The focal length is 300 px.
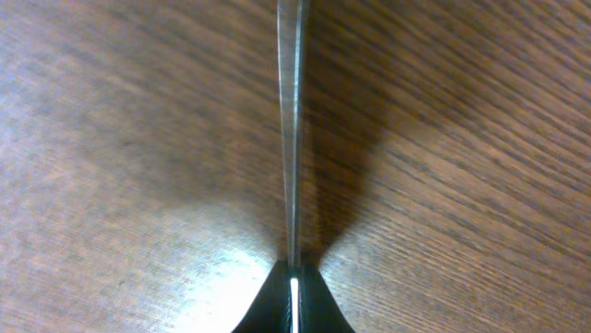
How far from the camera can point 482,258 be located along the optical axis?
0.320 ft

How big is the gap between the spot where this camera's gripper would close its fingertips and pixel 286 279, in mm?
17

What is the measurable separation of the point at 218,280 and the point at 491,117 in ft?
0.311

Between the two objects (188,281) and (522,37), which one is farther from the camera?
(188,281)

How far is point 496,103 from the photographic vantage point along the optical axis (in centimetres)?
8.0

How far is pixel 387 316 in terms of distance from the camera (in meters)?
0.105

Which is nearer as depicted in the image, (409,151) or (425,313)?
(409,151)

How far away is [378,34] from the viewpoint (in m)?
0.073

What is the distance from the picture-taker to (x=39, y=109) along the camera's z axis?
0.077 metres

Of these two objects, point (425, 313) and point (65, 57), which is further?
point (425, 313)

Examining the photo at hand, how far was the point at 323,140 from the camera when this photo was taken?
82 millimetres

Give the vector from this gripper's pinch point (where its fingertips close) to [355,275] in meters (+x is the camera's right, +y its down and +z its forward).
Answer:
(0.021, 0.001, 0.003)

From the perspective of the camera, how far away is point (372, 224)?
0.092 meters

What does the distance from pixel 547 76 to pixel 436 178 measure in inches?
1.51

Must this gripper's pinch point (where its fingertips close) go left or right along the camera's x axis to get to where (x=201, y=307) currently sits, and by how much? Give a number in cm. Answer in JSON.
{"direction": "left", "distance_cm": 3.1}

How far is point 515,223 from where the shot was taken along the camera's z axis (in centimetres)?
9.3

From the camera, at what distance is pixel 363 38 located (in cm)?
7.4

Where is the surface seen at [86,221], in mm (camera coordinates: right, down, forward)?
(-61, 17, 88)

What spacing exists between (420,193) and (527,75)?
0.136ft

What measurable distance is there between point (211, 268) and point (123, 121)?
5.1cm

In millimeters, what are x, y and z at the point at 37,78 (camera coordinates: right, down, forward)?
(-64, -22, 74)

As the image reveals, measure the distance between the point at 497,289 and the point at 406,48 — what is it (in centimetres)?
8.8

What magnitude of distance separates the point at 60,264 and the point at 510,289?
0.488 feet

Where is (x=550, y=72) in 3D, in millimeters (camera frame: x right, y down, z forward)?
(68, -24, 78)
